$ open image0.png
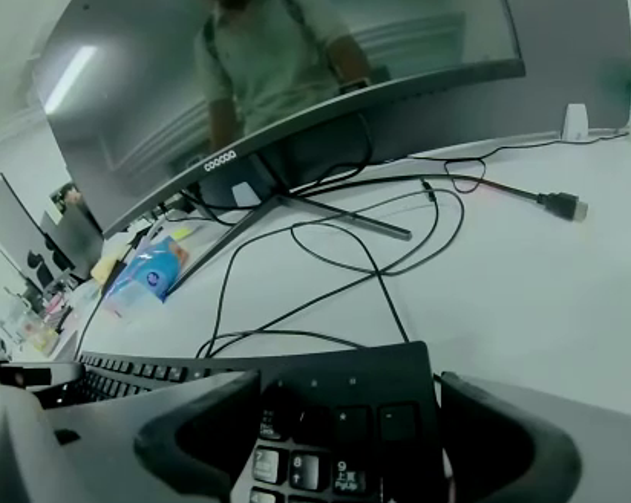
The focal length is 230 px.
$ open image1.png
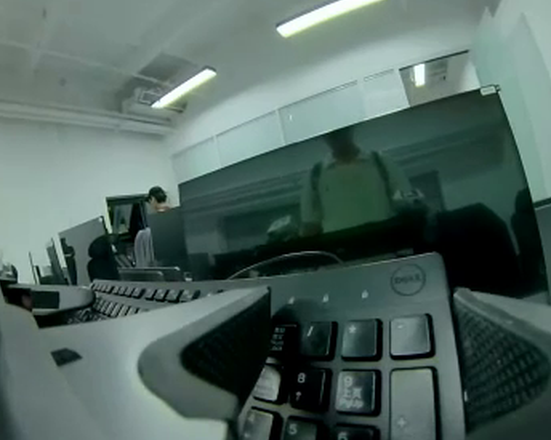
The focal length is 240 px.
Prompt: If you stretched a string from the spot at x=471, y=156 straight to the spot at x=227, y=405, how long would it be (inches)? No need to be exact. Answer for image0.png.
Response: It comes to 14 in.

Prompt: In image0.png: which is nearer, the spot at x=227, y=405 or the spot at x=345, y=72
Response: The spot at x=227, y=405 is in front.

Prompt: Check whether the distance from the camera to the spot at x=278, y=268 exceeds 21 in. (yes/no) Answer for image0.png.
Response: no

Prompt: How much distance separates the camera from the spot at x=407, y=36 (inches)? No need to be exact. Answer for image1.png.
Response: 77 in or so.

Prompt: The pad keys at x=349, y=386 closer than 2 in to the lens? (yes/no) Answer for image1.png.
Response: no

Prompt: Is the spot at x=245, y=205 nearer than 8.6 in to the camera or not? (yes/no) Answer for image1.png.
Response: no

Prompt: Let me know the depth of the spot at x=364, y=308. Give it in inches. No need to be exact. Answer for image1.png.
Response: Its depth is about 4 in.

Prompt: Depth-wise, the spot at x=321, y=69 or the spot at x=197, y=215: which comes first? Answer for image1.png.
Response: The spot at x=197, y=215 is the nearer one.

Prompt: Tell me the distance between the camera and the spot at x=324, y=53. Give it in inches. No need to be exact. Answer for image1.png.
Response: 100 in, roughly.

